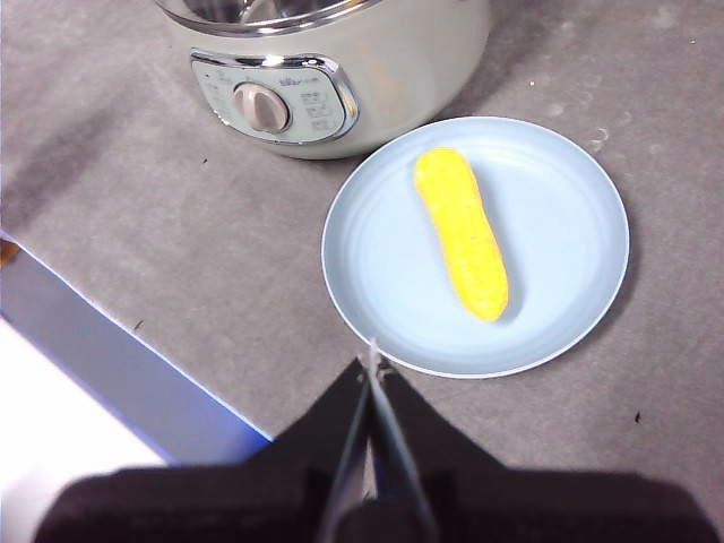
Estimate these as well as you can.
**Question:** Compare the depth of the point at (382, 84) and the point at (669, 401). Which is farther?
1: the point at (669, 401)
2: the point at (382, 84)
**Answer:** 2: the point at (382, 84)

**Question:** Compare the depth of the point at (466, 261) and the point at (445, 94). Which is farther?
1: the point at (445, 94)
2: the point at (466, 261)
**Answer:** 1: the point at (445, 94)

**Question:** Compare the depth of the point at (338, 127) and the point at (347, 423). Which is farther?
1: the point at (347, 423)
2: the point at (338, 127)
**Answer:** 2: the point at (338, 127)

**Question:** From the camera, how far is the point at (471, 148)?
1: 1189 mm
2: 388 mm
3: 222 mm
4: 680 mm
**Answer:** 2: 388 mm

